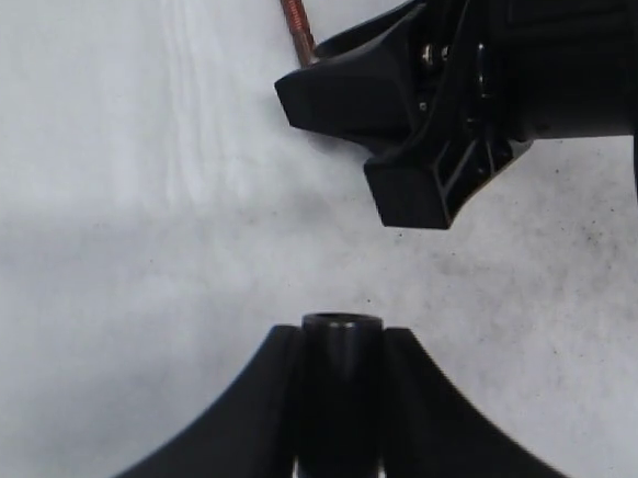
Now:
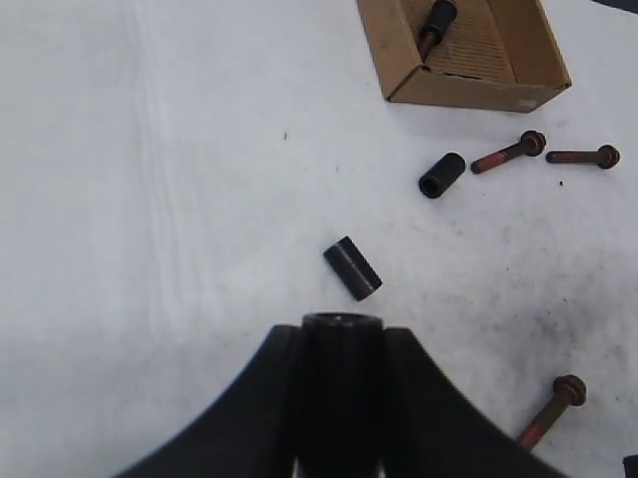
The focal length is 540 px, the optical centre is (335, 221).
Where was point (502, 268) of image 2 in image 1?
[551, 169]
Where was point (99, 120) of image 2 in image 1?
out of view
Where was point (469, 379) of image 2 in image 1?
[506, 283]
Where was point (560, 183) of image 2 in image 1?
hidden
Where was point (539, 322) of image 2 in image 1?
[583, 231]
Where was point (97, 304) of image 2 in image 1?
[106, 161]
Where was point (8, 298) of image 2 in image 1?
[1, 143]
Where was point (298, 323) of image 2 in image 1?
[331, 207]
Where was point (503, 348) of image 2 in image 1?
[543, 254]
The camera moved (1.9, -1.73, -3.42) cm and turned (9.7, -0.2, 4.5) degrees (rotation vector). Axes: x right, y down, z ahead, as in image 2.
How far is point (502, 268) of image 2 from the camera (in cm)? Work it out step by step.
Match in image 1: (551, 169)
Lens distortion: small
With the camera's turn undone = (551, 169) rotated by (-9.7, 0.2, -4.5) degrees = (551, 244)
Disparity in x = 551 - 502 = 49 px
Pixels from centre = 551 - 335 = 216 px
Depth = (focal length · move right - pixels from centre · move ahead) / disparity = (540 · 1.9 - 216 · (-3.42)) / 49 = (1026 - (-738.72)) / 49 = 1764.72 / 49 = 36.0 cm
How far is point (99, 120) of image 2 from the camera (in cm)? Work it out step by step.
Match in image 1: out of view, so can't triangulate
Estimated depth ≈ 27.5 cm
